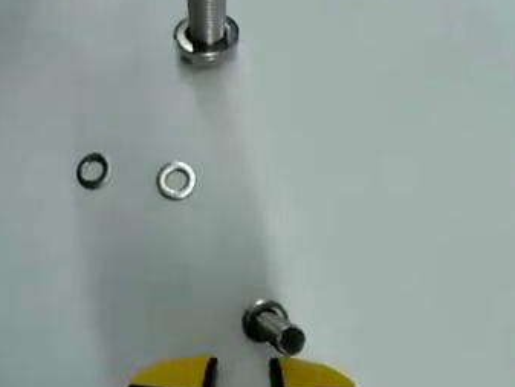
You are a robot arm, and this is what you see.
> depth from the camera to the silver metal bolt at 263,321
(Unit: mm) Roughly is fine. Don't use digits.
one hundred twenty-nine millimetres
